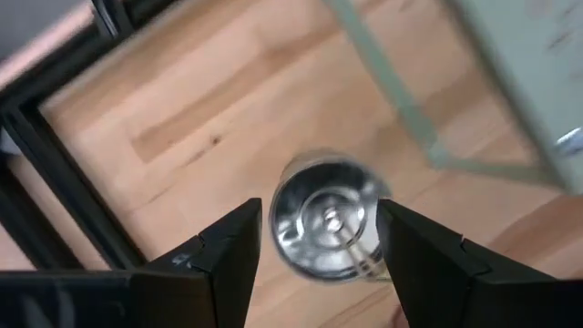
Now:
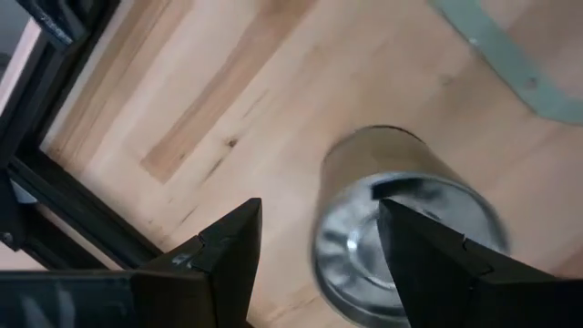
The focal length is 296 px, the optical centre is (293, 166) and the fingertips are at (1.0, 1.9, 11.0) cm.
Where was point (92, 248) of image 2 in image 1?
[56, 209]
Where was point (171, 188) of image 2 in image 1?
[152, 167]
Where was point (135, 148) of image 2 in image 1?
[130, 127]
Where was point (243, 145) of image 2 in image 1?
[225, 144]
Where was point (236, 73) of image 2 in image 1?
[233, 88]
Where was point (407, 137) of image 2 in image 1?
[347, 158]
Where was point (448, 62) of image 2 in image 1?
[379, 117]
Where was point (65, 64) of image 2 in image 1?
[100, 48]
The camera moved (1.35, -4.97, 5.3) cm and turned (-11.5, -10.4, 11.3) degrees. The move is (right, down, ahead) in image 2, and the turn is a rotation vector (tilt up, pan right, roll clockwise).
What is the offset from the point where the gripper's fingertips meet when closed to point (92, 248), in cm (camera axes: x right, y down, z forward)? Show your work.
Same point in image 1: (56, 209)
Lens distortion: small
With the camera's turn undone = (56, 209) rotated by (11.5, 10.4, -11.3) degrees = (143, 183)
Disparity in y = 183 - 248 = -65 px
Pixels from centre = 183 - 166 = 17 px
Depth = (focal length * move down - pixels from centre * move ahead) / disparity = (296 * (-4.97) - 17 * 5.3) / (-65) = (-1471.12 - 90.1) / (-65) = -1561.22 / (-65) = 24.0 cm
Right of the camera ≈ -16.5 cm
Down from the camera ≈ 6.7 cm
From the fingertips = (right, down, depth) - fingertips = (-16.5, 6.7, 24.0) - (1.0, 1.9, 11.0) = (-17.5, 4.8, 13.0) cm
Would closing now pinch that exact spot? no
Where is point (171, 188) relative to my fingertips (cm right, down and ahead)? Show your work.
Same point in image 1: (152, 167)
Lens distortion: small
With the camera's turn undone = (152, 167) rotated by (11.5, 10.4, -11.3) degrees = (209, 130)
Disparity in y = 130 - 188 = -58 px
Pixels from centre = 130 - 166 = -36 px
Depth = (focal length * move down - pixels from centre * move ahead) / disparity = (296 * (-4.97) - (-36) * 5.3) / (-58) = (-1471.12 - (-190.8)) / (-58) = -1280.32 / (-58) = 22.1 cm
Right of the camera = (x - centre x) * depth / focal length = (171 - 293) * 22.1 / 296 = -9.1 cm
Down from the camera = (y - centre y) * depth / focal length = (188 - 166) * 22.1 / 296 = 1.6 cm
From the fingertips = (right, down, depth) - fingertips = (-9.1, 1.6, 22.1) - (1.0, 1.9, 11.0) = (-10.1, -0.3, 11.1) cm
Would closing now pinch that exact spot? no
